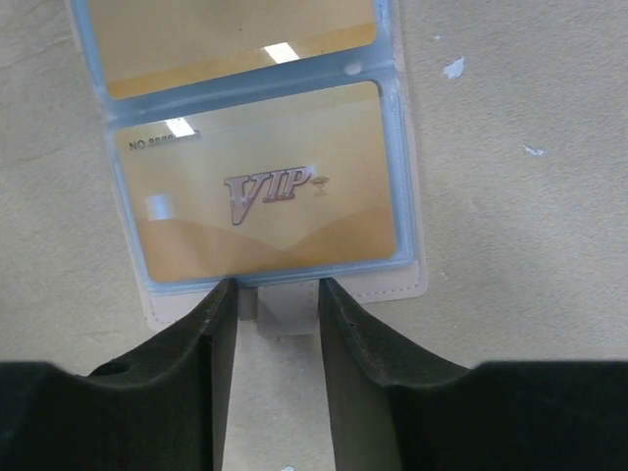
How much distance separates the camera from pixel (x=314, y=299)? 155 mm
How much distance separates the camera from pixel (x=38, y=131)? 147 mm
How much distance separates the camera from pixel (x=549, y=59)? 135 mm
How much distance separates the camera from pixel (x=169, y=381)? 61 mm
